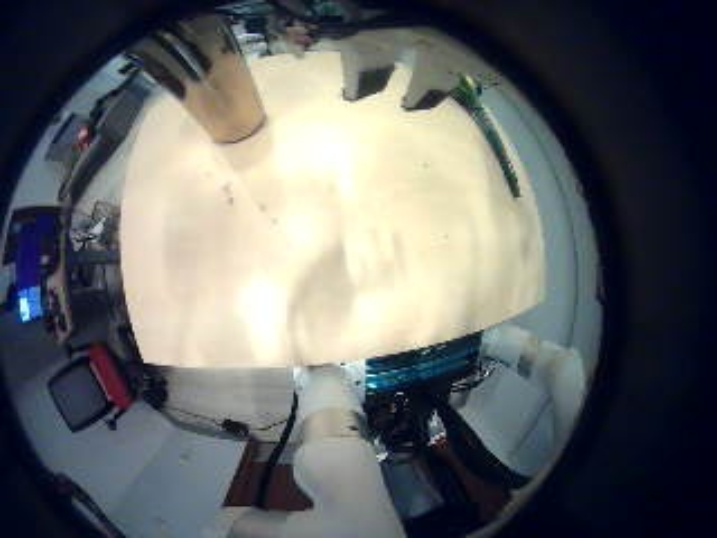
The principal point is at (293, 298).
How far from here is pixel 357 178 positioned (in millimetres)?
205

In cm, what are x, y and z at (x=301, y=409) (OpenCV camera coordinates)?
(0.8, 15.8, 21.2)

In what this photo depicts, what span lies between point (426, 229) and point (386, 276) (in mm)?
105

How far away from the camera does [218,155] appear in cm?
21.3

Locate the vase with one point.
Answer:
[225,95]

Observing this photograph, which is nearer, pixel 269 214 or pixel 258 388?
pixel 269 214

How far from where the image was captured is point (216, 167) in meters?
0.216

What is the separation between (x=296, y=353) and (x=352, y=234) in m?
0.196

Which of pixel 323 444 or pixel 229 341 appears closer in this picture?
pixel 323 444

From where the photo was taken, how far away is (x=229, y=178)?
21.9 centimetres

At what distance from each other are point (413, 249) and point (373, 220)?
0.076m

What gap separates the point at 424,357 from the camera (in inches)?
11.94

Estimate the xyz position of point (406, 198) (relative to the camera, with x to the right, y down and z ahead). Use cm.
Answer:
(16.9, -15.3, 20.2)

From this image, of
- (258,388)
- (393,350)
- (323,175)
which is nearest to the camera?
(323,175)

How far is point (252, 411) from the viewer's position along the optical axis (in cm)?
108.4

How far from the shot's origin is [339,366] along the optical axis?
0.282 meters

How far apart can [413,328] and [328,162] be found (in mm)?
289

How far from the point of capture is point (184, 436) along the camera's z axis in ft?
4.099
